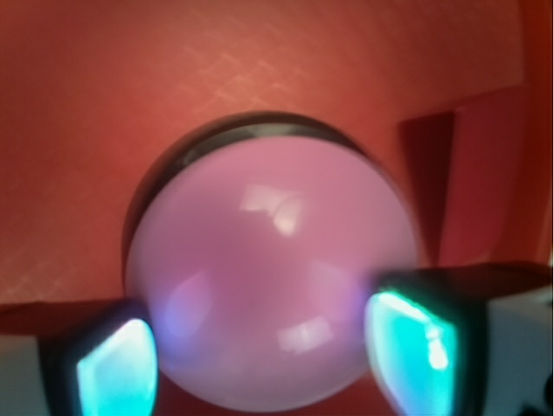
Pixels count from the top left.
the surface at [35, 115] distance to camera: 102 mm.
range the surface at [194, 295] to the surface at [447, 238]: 102 mm.
sensor-to-surface at [304, 257] distance: 72 mm.
greater camera distance (the surface at [520, 95], the surface at [194, 295]): The surface at [520, 95].
